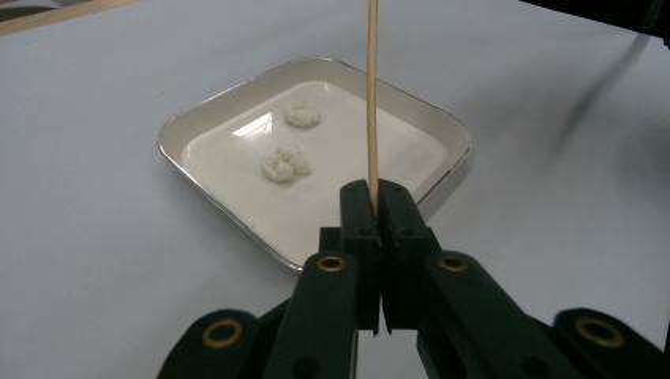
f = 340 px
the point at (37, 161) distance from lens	0.21 m.
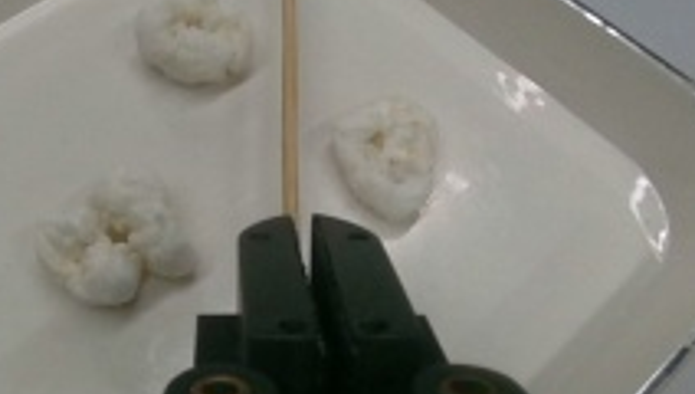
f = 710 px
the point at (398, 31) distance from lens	0.17 m.
